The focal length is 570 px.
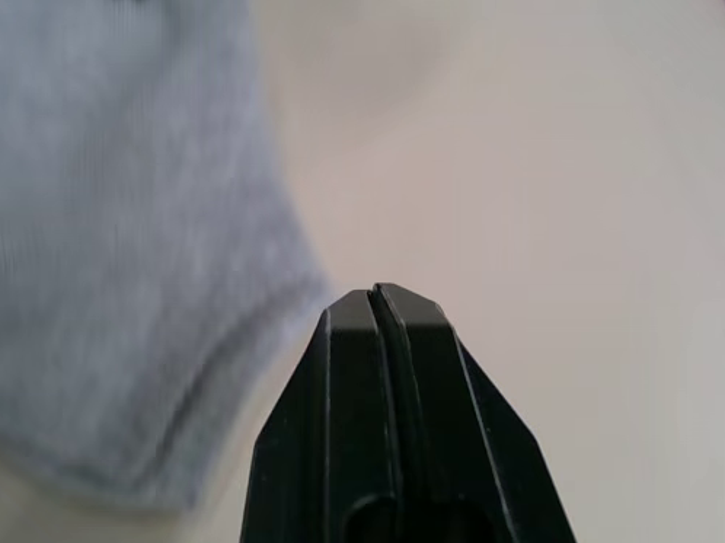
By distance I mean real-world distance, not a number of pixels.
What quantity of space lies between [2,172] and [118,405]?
63 millimetres

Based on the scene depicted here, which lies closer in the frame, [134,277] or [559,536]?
[559,536]

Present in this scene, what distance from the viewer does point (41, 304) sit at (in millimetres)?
116

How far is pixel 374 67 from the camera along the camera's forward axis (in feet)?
0.627

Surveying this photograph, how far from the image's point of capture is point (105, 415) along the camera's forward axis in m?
0.113

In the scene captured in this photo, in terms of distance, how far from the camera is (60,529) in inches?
4.15

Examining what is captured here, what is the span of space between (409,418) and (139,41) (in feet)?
0.476

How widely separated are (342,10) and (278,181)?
0.285 ft

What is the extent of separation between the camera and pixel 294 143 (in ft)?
0.516

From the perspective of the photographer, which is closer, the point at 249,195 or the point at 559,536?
the point at 559,536

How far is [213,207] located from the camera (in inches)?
5.40

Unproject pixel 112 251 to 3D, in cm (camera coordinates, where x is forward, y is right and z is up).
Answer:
(12.6, -5.6, 0.5)

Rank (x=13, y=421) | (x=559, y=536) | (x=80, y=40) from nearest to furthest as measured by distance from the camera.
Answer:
(x=559, y=536), (x=13, y=421), (x=80, y=40)

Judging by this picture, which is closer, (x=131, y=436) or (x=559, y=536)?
(x=559, y=536)

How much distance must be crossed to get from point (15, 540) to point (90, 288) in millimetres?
49

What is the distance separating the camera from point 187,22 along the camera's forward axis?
0.550 ft

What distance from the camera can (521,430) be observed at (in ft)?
0.215

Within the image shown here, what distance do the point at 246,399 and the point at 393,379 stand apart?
0.196ft

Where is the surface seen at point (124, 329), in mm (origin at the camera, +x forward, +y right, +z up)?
(119, -50, -12)

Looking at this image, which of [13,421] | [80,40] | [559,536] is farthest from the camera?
[80,40]

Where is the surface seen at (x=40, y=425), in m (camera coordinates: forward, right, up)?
(0.109, -0.063, -0.030)

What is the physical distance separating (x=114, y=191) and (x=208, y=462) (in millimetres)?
67

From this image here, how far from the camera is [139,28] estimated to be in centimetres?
16.3
